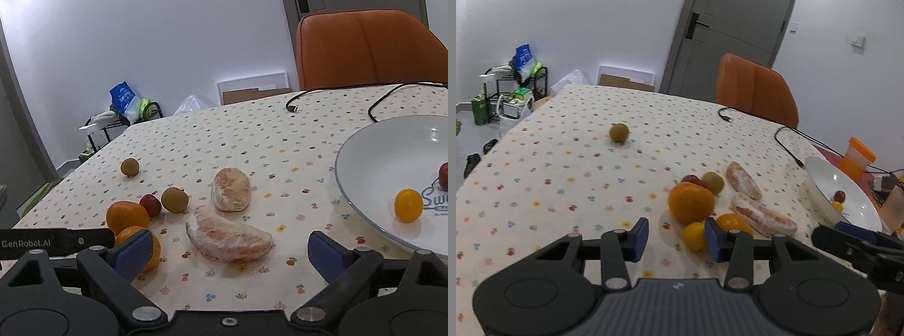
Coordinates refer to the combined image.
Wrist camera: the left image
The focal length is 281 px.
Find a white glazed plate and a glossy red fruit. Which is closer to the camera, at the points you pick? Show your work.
White glazed plate: pixel (364, 159), depth ≈ 24.2 cm
Glossy red fruit: pixel (151, 204), depth ≈ 28.2 cm
Depths: 24.2 < 28.2
Closer to the camera: white glazed plate
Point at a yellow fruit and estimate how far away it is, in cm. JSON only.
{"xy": [408, 206], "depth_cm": 17.8}
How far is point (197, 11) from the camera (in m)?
1.58
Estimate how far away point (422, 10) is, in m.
1.19
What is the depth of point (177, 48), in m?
1.74
